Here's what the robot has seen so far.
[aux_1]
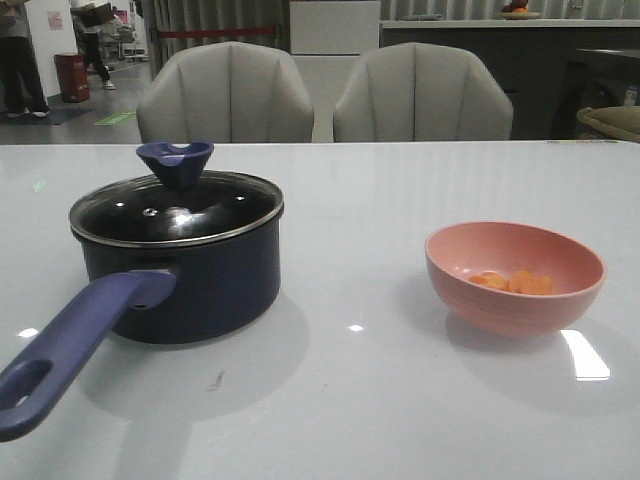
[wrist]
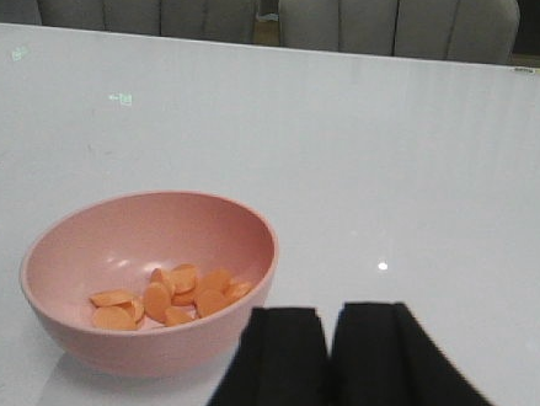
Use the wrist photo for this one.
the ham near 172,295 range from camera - 375 millimeters.
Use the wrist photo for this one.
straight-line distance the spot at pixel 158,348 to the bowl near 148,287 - 92 millimeters.
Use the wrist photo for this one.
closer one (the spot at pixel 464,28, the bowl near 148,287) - The bowl near 148,287.
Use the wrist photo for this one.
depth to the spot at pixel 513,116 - 681 millimeters.
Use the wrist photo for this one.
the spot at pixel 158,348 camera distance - 290 millimeters.
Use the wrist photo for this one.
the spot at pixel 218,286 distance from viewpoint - 373 millimeters.
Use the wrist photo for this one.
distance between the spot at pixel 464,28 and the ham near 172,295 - 1010 millimeters.
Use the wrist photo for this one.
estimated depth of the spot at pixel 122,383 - 335 millimeters.
